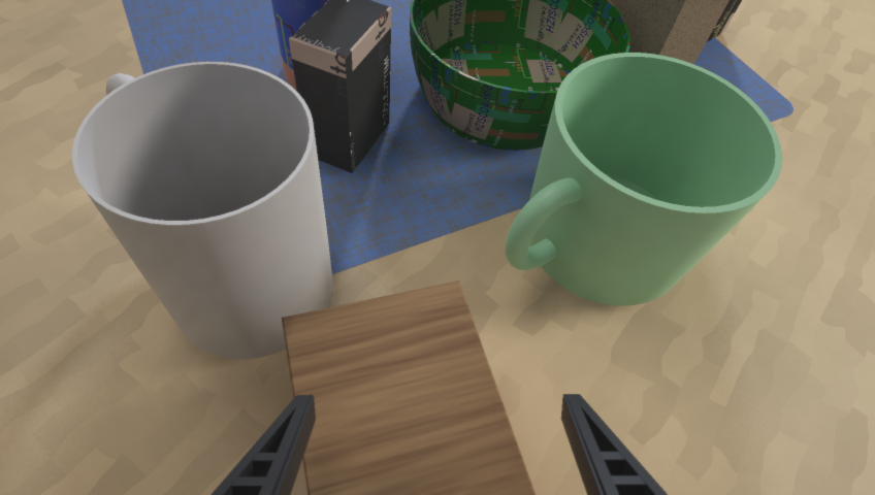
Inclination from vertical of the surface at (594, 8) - 4 degrees
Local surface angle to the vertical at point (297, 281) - 0 degrees
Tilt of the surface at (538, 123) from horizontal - 80 degrees
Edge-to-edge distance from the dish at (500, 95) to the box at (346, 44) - 16 mm
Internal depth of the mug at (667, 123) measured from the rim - 73 mm
